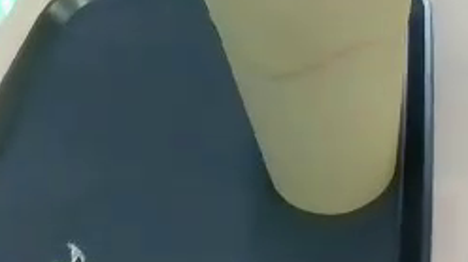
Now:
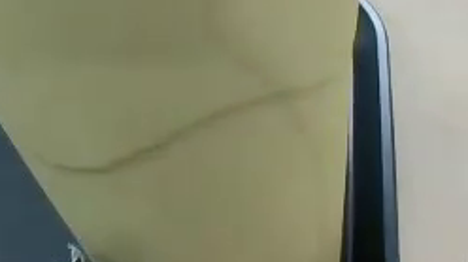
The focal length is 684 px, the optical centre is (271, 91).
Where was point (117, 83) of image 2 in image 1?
[311, 34]
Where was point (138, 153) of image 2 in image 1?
[312, 66]
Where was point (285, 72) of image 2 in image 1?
[379, 31]
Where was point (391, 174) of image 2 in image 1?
[431, 96]
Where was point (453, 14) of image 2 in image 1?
out of view
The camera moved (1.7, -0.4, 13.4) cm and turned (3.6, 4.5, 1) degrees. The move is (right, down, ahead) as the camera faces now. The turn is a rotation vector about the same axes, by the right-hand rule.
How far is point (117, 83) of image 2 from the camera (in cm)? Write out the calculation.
In image 1: (311, 34)
Lens distortion: small
Corrected for the turn = (311, 34) rotated by (-3.6, -4.5, -1) degrees = (257, 77)
Parallax in x = 257 - 117 = 140 px
Pixels from centre = 257 - 271 = -14 px
Depth = (focal length × move right - pixels from centre × move ahead) / parallax = (684 × 1.7 - (-14) × 13.4) / 140 = (1162.8 - (-187.6)) / 140 = 1350.4 / 140 = 9.6 cm
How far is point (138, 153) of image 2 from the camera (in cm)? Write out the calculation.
In image 1: (312, 66)
Lens distortion: small
Corrected for the turn = (312, 66) rotated by (-3.6, -4.5, -1) degrees = (258, 109)
Parallax in x = 258 - 138 = 120 px
Pixels from centre = 258 - 271 = -13 px
Depth = (focal length × move right - pixels from centre × move ahead) / parallax = (684 × 1.7 - (-13) × 13.4) / 120 = (1162.8 - (-174.2)) / 120 = 1337 / 120 = 11.1 cm
